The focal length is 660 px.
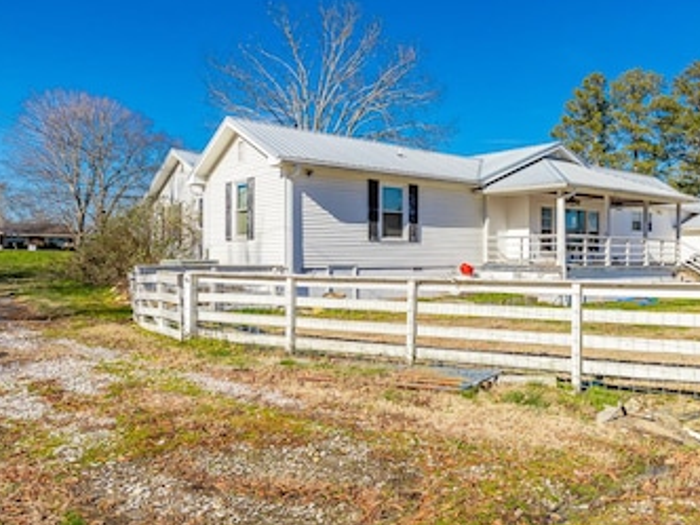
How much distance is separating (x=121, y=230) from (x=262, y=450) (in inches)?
663

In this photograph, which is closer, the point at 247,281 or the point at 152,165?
the point at 247,281

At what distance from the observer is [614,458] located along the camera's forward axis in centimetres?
438

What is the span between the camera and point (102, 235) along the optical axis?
21.2 metres

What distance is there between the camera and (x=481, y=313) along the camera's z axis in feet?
24.2

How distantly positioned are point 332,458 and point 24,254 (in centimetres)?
4845

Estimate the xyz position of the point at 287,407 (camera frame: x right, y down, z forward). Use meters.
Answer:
(-0.54, 1.35, 6.25)

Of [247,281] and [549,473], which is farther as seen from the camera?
[247,281]

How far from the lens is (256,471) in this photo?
451 centimetres

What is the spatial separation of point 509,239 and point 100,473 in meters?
17.4

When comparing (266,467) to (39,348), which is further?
(39,348)

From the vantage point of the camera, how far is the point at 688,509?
342 centimetres

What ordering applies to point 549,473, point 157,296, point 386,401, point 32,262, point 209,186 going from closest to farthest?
point 549,473
point 386,401
point 157,296
point 209,186
point 32,262

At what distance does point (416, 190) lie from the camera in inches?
739

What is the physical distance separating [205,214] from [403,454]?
690 inches

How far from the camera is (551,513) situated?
11.7 feet

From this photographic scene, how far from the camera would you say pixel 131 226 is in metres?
20.2

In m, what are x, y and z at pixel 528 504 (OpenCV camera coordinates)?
(1.04, 1.41, 3.68)

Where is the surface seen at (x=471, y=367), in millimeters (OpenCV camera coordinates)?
(1425, 1222, 7468)

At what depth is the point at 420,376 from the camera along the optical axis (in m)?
7.20

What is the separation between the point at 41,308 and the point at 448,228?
34.7ft

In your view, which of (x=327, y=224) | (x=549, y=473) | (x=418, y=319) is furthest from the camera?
(x=327, y=224)

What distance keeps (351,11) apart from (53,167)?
792 inches
